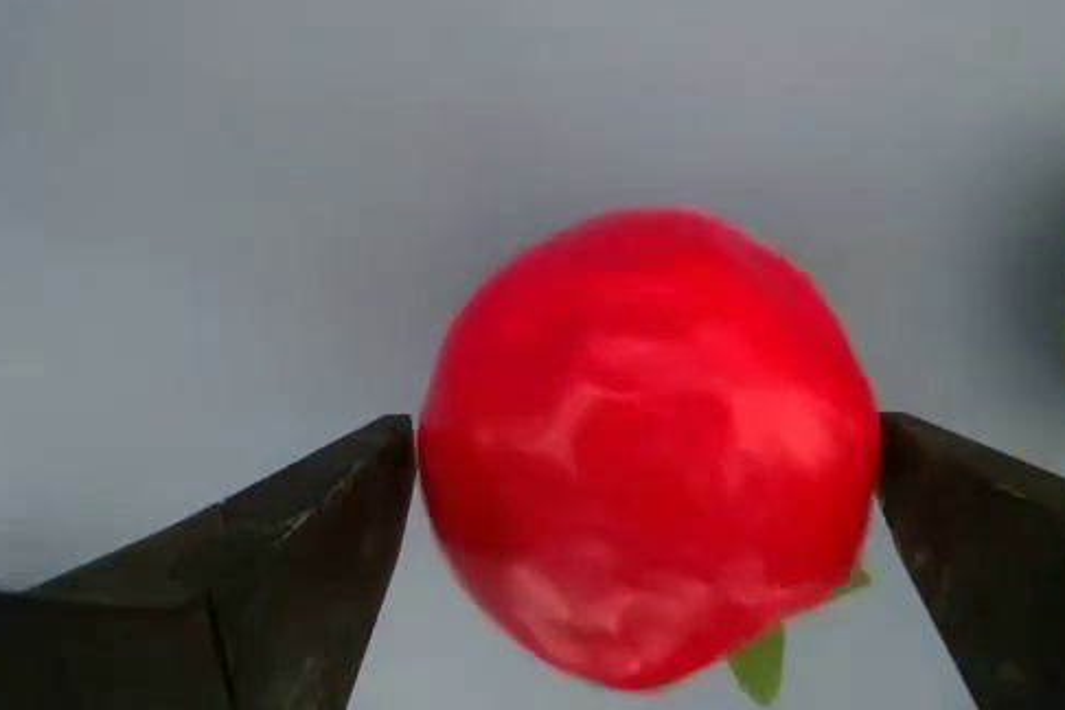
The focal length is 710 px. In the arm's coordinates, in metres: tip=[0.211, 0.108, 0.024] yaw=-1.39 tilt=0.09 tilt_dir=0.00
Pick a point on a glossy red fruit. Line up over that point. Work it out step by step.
Glossy red fruit: pixel (649, 432)
Where the gripper would land: (641, 439)
Offset right in the image: about -0.002 m
Offset up in the image: about 0.012 m
Image right, in the arm's axes = (cos(yaw), sin(yaw)) = (cos(-1.39), sin(-1.39)) = (0.180, -0.984)
Image up, in the arm's axes = (-sin(yaw), cos(yaw)) = (0.984, 0.180)
Move = offset right * image right + offset up * image up = -0.002 * (0.180, -0.984) + 0.012 * (0.984, 0.180) = (0.011, 0.004) m
Target = tip + move = (0.211, 0.108) + (0.011, 0.004) = (0.222, 0.112) m
Distance to move = sqrt(0.011^2 + 0.004^2) = 0.012 m
Lined up before the move (within 0.02 m)? 0.012 < 0.02, so yes
